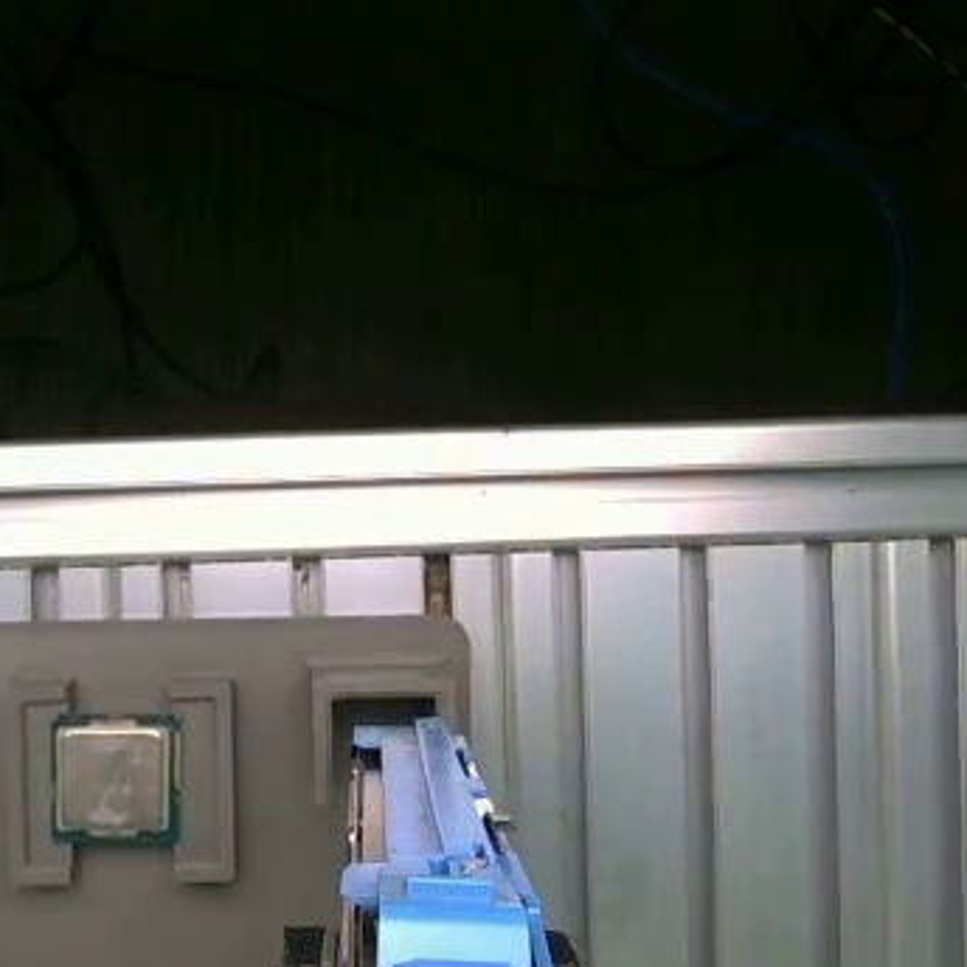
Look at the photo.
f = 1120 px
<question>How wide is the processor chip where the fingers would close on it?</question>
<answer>around 3.5 centimeters</answer>
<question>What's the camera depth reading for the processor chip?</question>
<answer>around 32.0 centimeters</answer>
